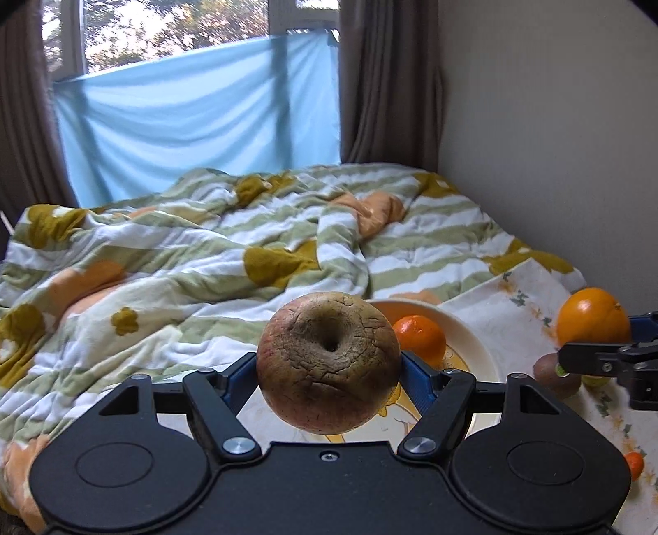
In the actual world, the large orange at (592, 315) is how far from the cream plate at (462, 340) in inches? No need to be exact.
7 inches.
How far from the camera would you say the small mandarin at (420, 340) is in inches? No need to be exact.
10 inches.
distance from the small mandarin at (420, 340) to the wrinkled brown apple at (328, 362) in inches? No need to be exact.
7 inches.
What's the camera depth reading for the wrinkled brown apple at (328, 362) in inches? No need to be exact.
5 inches.
